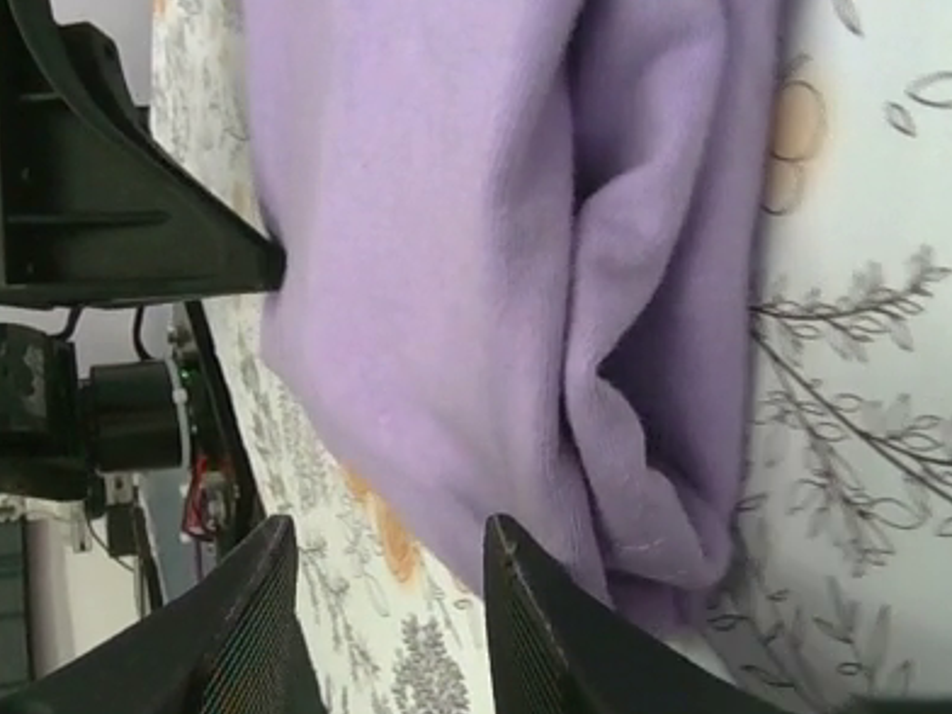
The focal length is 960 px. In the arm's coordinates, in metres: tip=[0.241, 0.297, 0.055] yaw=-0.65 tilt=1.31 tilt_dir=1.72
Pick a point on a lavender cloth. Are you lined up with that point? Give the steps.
Lavender cloth: at (511, 23)
Where the gripper would land if lowered vertically: (615, 512)
Error right in the image ≈ 0.032 m, ignoring height (the point only appears left of the landing spot because of the viewpoint)
Error up in the image ≈ 0.070 m
Image right, in the arm's axes = (cos(yaw), sin(yaw)) = (cos(-0.65), sin(-0.65)) = (0.796, -0.605)
Image up, in the arm's axes = (-sin(yaw), cos(yaw)) = (0.605, 0.796)
Move = error right × image right + error up × image up = 0.032 × (0.796, -0.605) + 0.070 × (0.605, 0.796) = (0.068, 0.036) m
Goal = tip + move = (0.241, 0.297) + (0.068, 0.036) = (0.309, 0.333) m
Distance to move = √(0.068² + 0.036²) = 0.077 m
Lined up (within 0.02 m)? 0.077 ≥ 0.02, so no
